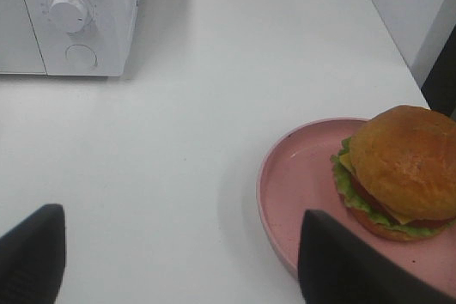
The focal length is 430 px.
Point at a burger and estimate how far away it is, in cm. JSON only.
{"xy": [397, 170], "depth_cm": 33.1}
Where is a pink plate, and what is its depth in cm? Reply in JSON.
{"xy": [295, 179], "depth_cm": 41.5}
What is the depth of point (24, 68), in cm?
49.5
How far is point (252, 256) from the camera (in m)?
0.366
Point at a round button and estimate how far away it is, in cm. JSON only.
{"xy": [80, 55], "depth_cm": 48.2}
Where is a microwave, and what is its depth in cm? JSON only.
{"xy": [6, 3], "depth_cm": 43.2}
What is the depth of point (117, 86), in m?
0.516
